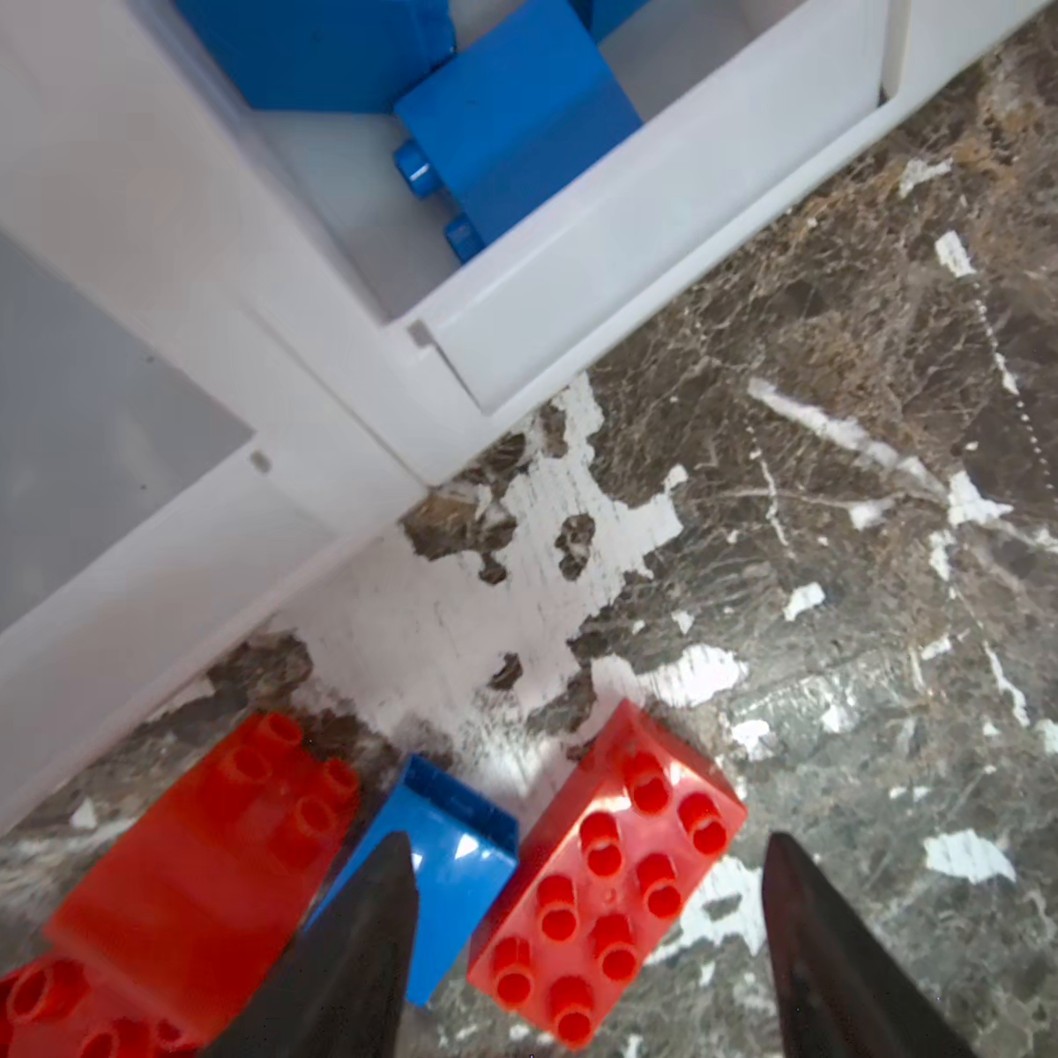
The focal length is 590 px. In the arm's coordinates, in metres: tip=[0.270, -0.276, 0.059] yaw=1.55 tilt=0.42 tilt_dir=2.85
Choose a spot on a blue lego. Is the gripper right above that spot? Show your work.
Blue lego: pixel (520, 112)
Where the gripper would land: (564, 733)
Offset right in the image ≈ -0.010 m
Offset up in the image ≈ 0.122 m
Image right, in the arm's axes = (cos(yaw), sin(yaw)) = (cos(1.55), sin(1.55)) = (0.021, 1.000)
Image up, in the arm's axes = (-sin(yaw), cos(yaw)) = (-1.000, 0.021)
Move = offset right · image right + offset up · image up = -0.010 · (0.021, 1.000) + 0.122 · (-1.000, 0.021) = (-0.122, -0.007) m
New position = tip + move = (0.270, -0.276) + (-0.122, -0.007) = (0.148, -0.283) m
Distance to move = √((-0.122)² + (-0.007)²) = 0.122 m
Lined up (within 0.02 m)? 0.122 ≥ 0.02, so no
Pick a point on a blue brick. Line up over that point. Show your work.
Blue brick: pixel (302, 53)
Where the gripper would land: (564, 733)
Offset right in the image ≈ -0.049 m
Offset up in the image ≈ 0.131 m
Image right, in the arm's axes = (cos(yaw), sin(yaw)) = (cos(1.55), sin(1.55)) = (0.021, 1.000)
Image up, in the arm's axes = (-sin(yaw), cos(yaw)) = (-1.000, 0.021)
Move = offset right · image right + offset up · image up = -0.049 · (0.021, 1.000) + 0.131 · (-1.000, 0.021) = (-0.132, -0.046) m
New position = tip + move = (0.270, -0.276) + (-0.132, -0.046) = (0.138, -0.322) m
Distance to move = √((-0.132)² + (-0.046)²) = 0.140 m
Lined up to begin with (within 0.02 m)? 0.140 ≥ 0.02, so no
